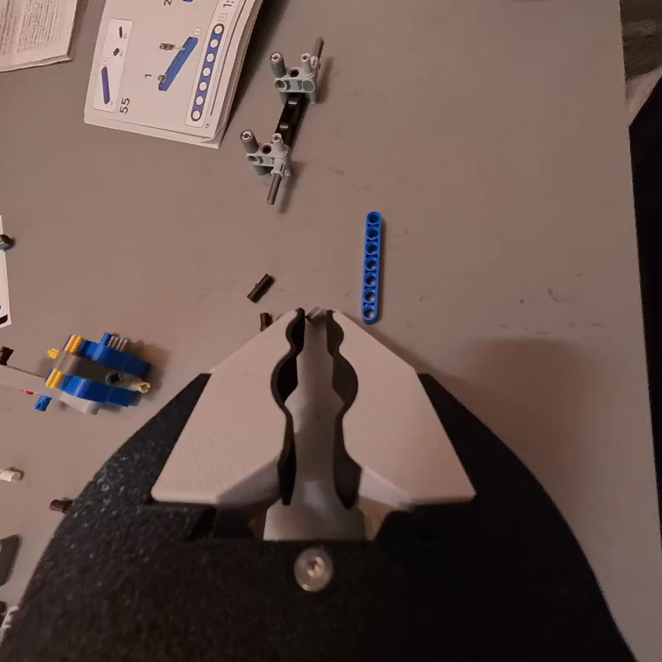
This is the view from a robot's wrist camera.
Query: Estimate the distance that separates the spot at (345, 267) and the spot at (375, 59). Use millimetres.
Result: 129
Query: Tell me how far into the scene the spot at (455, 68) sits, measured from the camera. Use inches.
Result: 7.4
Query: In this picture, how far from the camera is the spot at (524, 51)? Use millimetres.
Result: 184
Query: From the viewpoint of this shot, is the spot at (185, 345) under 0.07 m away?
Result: No.
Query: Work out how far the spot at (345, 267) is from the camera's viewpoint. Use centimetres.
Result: 16.6
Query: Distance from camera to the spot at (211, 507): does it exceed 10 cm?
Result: No.
